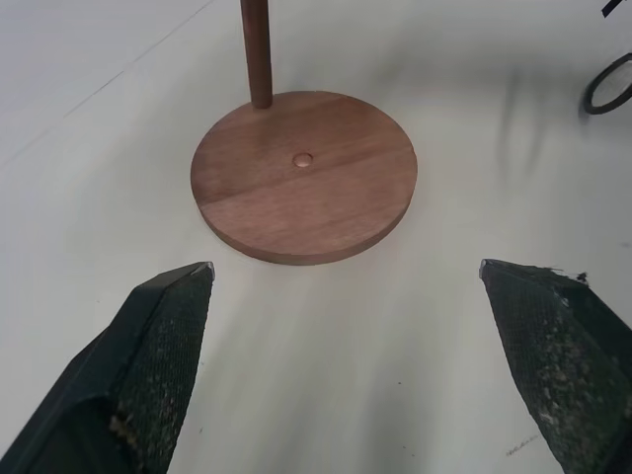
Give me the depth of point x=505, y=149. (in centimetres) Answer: about 25.6 cm
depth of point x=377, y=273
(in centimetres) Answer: about 20.7 cm
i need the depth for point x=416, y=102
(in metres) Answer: about 0.285 m
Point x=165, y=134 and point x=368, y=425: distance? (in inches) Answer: about 8.9 in
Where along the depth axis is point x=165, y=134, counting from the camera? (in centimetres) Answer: about 27.1 cm
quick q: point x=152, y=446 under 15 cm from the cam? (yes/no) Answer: yes
